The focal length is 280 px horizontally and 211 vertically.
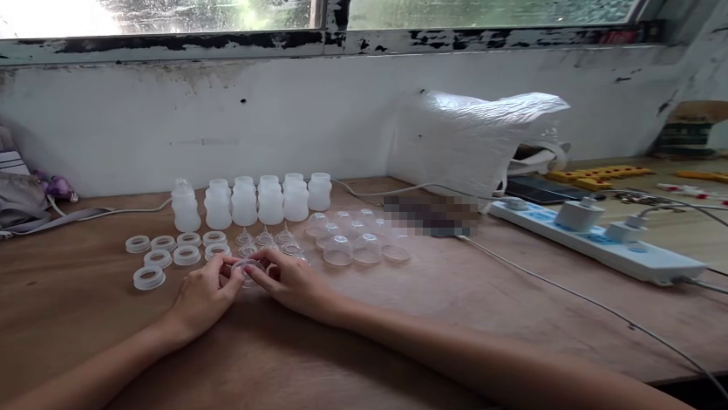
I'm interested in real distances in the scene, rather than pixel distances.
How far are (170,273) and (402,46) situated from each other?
89.4 centimetres

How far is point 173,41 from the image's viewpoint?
44.9 cm

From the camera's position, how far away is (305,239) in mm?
517

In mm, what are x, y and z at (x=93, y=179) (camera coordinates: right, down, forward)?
(-645, -67, 499)

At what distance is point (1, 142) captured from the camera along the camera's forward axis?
0.319 m

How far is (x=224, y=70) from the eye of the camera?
517 mm

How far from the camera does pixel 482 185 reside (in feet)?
2.303

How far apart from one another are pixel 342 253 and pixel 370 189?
0.345 m

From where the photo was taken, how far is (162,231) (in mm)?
449

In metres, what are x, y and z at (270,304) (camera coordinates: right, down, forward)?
(-0.110, 0.166, 0.357)

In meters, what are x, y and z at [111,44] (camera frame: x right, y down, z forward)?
(-0.499, -0.458, 0.391)

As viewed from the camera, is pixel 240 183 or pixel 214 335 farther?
pixel 240 183

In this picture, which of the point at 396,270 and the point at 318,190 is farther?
the point at 318,190

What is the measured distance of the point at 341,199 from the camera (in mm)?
710

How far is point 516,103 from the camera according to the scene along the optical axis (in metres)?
0.652

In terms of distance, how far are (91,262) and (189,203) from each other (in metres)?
0.208

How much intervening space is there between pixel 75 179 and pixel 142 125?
0.266 m

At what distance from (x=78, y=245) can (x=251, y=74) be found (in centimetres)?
60.3

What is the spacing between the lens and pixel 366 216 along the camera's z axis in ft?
1.840

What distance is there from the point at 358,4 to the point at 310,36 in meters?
4.328

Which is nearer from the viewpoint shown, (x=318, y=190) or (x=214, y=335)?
(x=214, y=335)
